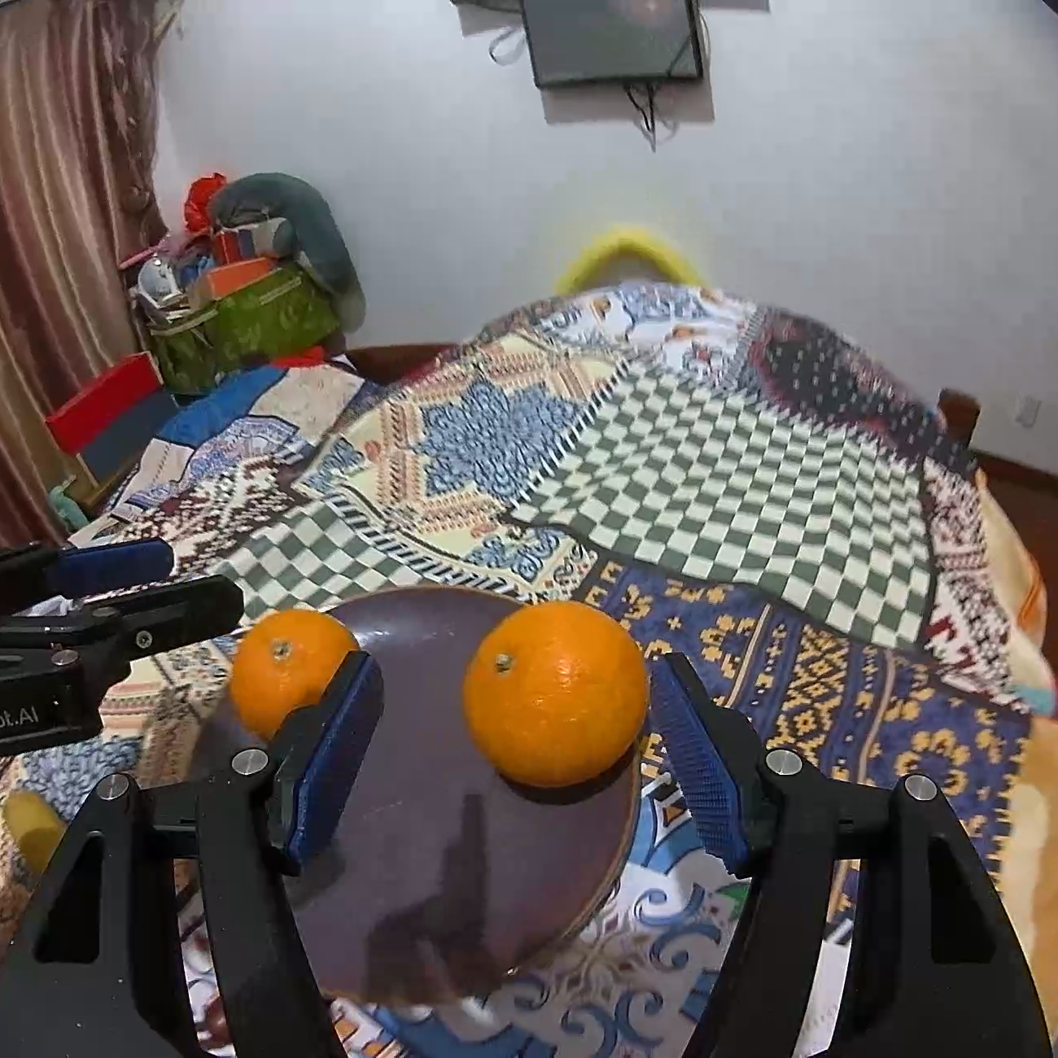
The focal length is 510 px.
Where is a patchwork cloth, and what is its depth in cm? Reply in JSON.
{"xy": [701, 483], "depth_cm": 31.0}
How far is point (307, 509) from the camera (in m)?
0.31
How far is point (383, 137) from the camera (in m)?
1.05
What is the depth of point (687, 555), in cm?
27.0
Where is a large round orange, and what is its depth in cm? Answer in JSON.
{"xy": [557, 684], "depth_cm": 15.4}
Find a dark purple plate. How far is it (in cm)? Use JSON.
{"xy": [452, 872], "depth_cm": 15.6}
